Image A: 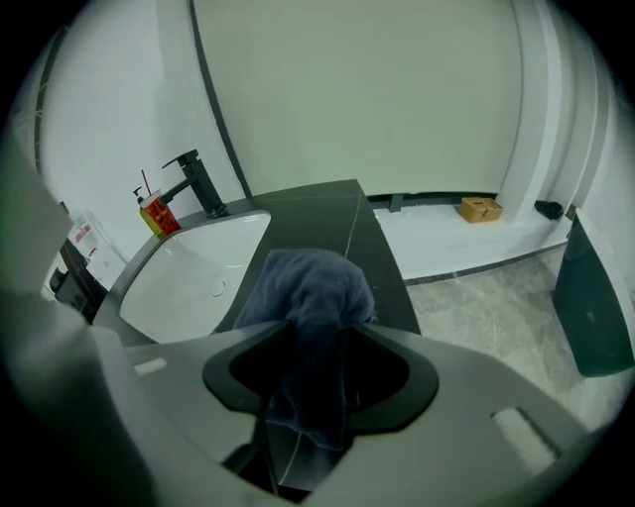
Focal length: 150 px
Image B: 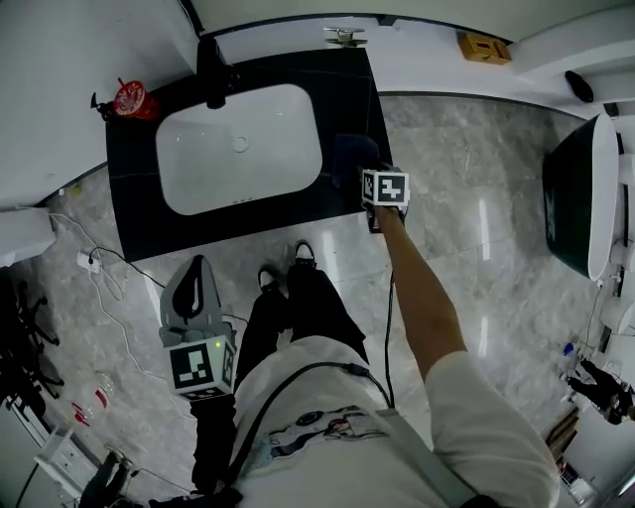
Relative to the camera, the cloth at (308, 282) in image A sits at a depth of ten centimetres.
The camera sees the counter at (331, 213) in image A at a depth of twenty-two centimetres.
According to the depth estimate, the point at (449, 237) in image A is fifty-five centimetres from the camera.
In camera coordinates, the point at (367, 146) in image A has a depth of fifty-one centimetres.
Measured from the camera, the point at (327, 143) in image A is fifty-one centimetres away.
